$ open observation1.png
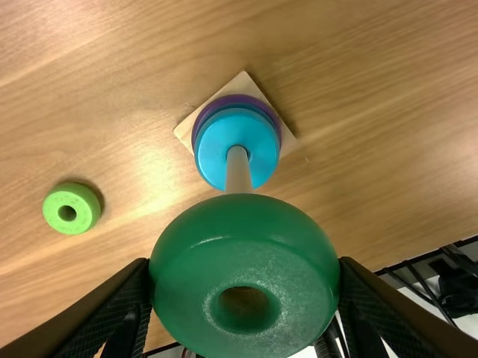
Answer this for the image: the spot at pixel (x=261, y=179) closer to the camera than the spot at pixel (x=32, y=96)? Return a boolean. true
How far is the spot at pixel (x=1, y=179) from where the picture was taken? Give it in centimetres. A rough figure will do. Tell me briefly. It's about 29 cm away.
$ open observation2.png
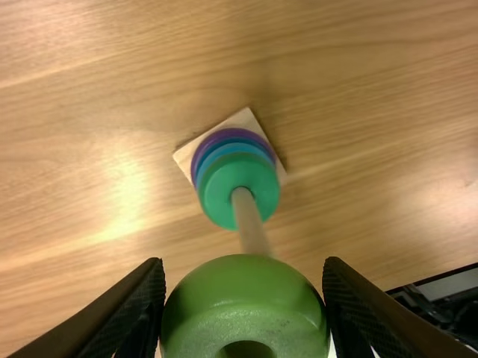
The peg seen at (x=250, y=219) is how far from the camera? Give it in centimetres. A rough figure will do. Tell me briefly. Looks like 16 cm.
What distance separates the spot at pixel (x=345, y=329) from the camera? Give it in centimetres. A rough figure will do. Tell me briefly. It's 8 cm away.
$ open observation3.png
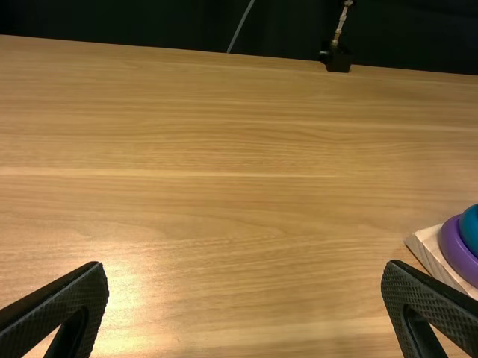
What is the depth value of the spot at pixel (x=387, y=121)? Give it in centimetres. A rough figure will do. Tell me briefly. The depth is 45 cm.
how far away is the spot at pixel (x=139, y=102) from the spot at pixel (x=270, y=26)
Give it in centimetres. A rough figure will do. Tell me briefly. Estimated: 39 cm.
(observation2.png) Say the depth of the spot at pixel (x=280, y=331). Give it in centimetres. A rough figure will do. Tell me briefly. Estimated at 8 cm.
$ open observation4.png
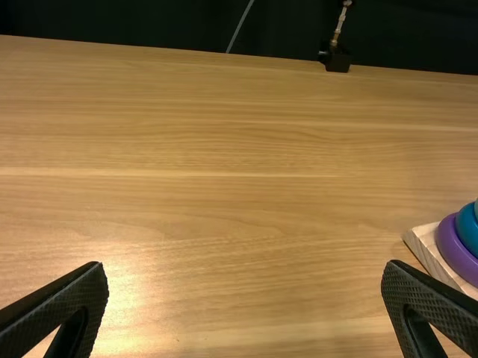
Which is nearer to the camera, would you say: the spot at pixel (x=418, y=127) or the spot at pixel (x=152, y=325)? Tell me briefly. The spot at pixel (x=152, y=325), by the look of it.
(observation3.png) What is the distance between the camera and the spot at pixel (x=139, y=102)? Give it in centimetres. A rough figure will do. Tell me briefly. I'd estimate 40 cm.
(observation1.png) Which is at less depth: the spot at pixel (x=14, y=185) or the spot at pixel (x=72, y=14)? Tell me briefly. It's the spot at pixel (x=72, y=14).
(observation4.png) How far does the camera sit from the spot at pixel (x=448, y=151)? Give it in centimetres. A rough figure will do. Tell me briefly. 41 cm from the camera.
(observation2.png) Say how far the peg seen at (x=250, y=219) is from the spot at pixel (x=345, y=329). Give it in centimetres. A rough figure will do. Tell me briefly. Estimated: 9 cm.
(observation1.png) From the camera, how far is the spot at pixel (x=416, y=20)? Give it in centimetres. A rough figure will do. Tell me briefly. The depth is 26 cm.
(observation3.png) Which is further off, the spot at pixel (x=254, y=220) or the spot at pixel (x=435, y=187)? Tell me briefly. It would be the spot at pixel (x=435, y=187).
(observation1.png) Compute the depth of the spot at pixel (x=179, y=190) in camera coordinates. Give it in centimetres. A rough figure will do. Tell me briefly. Around 30 cm.
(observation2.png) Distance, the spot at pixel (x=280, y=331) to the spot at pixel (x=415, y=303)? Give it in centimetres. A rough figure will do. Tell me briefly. roughly 40 cm
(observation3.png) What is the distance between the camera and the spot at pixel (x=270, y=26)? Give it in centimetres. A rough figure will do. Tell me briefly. Somewhere near 64 cm.
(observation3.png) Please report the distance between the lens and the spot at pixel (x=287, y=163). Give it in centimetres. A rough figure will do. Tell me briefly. Somewhere near 34 cm.
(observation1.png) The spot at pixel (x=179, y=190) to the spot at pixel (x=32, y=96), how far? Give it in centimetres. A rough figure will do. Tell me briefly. That's roughly 16 cm.
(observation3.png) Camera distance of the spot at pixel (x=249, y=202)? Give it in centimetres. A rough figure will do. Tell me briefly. It's about 29 cm away.
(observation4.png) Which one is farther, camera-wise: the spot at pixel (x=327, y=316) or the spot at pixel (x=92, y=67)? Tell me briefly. The spot at pixel (x=92, y=67) lies farther out.
